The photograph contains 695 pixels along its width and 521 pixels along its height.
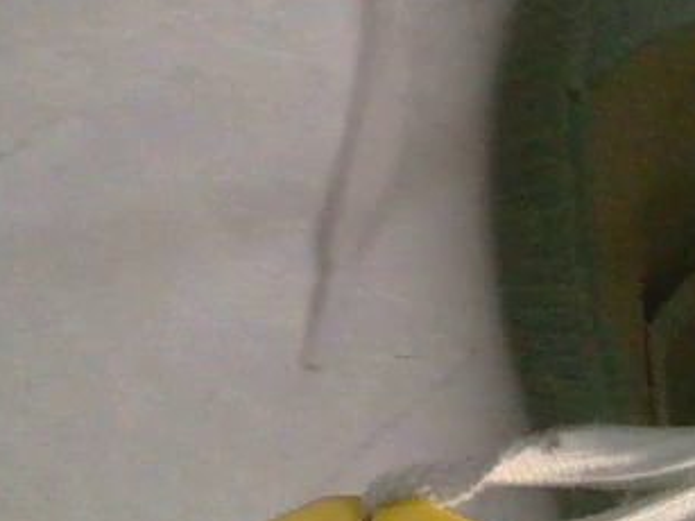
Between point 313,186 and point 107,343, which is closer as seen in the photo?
point 107,343

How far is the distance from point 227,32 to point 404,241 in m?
0.05

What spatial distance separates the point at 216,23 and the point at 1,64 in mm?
39

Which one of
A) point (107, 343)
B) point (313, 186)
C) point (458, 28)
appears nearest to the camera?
point (107, 343)

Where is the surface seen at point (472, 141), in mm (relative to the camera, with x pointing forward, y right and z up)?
(192, 27, 26)

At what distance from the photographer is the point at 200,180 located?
0.521ft

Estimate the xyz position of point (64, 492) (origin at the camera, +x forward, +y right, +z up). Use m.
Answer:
(0.145, -0.045, -0.037)

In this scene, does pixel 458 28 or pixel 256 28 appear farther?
pixel 458 28

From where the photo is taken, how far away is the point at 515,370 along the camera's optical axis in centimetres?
19.6

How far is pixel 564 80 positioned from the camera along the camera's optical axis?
0.16m

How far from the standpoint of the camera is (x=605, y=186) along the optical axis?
16.1cm

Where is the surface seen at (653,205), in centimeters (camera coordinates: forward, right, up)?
(16.0, 5.6, 1.0)

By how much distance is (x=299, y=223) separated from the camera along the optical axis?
16.9 cm

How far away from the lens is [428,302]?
184 mm

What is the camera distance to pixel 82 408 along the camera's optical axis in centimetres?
14.7

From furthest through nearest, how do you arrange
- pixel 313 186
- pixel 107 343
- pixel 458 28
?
pixel 458 28 > pixel 313 186 > pixel 107 343

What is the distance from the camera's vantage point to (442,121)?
0.616ft

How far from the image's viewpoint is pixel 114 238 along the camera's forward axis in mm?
150

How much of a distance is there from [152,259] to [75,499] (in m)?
0.04

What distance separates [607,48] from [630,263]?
0.04 metres

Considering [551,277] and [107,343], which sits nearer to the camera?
[107,343]

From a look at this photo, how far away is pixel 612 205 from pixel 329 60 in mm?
61

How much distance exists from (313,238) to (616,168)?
58mm
